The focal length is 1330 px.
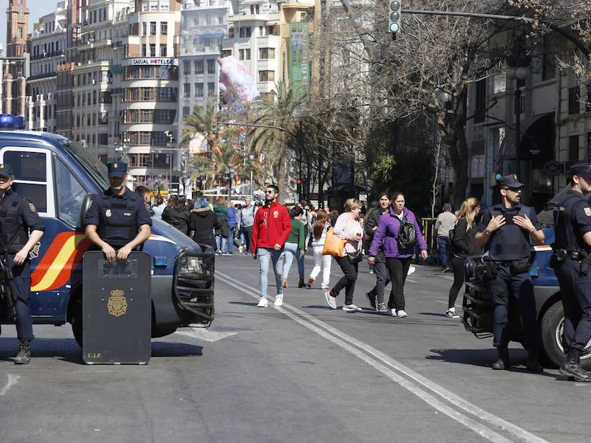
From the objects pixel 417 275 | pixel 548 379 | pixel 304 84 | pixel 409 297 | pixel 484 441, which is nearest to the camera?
pixel 484 441

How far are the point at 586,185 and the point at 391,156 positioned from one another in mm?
43398

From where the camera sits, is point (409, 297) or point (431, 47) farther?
point (431, 47)

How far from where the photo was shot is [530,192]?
1811 inches

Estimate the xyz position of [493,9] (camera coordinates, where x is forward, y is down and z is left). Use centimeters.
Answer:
(4086, -653, -612)

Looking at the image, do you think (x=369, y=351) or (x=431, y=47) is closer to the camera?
(x=369, y=351)

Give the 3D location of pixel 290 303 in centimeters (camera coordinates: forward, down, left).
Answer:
(2028, 126, 7)

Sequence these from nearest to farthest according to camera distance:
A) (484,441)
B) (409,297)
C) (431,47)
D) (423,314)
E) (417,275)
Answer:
1. (484,441)
2. (423,314)
3. (409,297)
4. (417,275)
5. (431,47)

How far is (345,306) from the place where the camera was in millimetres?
19323

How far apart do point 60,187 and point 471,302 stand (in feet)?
12.9

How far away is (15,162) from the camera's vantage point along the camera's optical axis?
481 inches

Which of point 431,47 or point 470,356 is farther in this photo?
point 431,47

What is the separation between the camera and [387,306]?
19.4 m

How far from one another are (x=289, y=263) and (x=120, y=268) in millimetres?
9966

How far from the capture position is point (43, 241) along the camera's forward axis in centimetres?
1206

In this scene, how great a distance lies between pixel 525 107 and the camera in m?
47.8

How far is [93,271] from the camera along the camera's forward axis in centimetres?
1168

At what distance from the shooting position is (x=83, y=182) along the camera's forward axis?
1227 cm

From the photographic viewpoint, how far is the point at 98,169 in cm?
1296

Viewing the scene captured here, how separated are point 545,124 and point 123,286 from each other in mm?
34273

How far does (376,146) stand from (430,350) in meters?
43.3

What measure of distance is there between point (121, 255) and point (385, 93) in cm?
3012

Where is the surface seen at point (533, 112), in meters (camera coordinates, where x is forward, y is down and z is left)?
(47.09, -3.88, -8.45)
